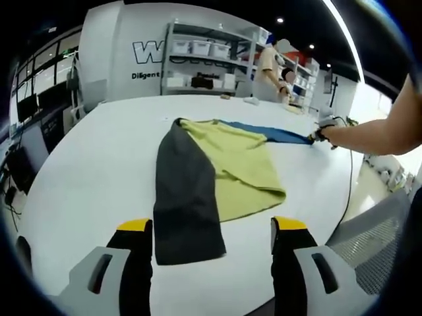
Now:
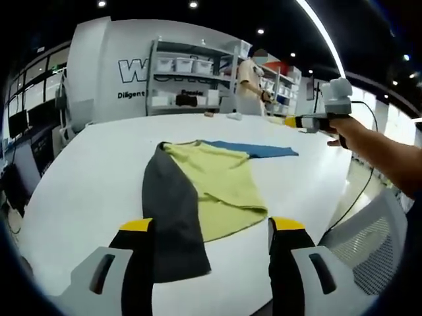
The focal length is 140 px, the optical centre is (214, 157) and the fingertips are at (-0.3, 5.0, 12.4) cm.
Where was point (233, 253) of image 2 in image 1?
[249, 236]
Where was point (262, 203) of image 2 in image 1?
[280, 186]
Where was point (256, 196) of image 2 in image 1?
[273, 178]
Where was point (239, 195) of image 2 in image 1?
[257, 175]
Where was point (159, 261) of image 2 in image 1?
[171, 241]
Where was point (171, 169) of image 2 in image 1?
[187, 145]
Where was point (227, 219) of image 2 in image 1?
[244, 199]
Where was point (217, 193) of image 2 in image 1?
[235, 171]
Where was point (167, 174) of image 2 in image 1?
[184, 149]
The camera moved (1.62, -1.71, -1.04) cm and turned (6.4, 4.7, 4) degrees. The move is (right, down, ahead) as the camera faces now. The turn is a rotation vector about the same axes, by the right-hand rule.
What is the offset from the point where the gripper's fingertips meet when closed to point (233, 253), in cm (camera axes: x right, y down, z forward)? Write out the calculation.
Match in image 1: (249, 236)
Lens distortion: too large to triangulate
Depth ≈ 17.3 cm
Right of the camera ≈ 2.8 cm
Down from the camera ≈ 14.4 cm
Offset = (right, down, depth) − fingertips = (2.8, 14.4, 17.3) − (-0.3, 5.0, 12.4) = (3.1, 9.4, 4.9) cm
Between the fingers? no
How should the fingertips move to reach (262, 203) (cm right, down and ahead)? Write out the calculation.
Match in image 1: (280, 186)
Lens distortion: small
With the camera's turn undone = (280, 186) rotated by (-6.4, -4.7, -4) degrees = (270, 197)
Parallax in x = 270 − 262 = 8 px, too small to triangulate
Depth ≈ 26.1 cm
Right of the camera ≈ 9.8 cm
Down from the camera ≈ 9.3 cm
Offset = (right, down, depth) − fingertips = (9.8, 9.3, 26.1) − (-0.3, 5.0, 12.4) = (10.1, 4.3, 13.7) cm
Between the fingers? no
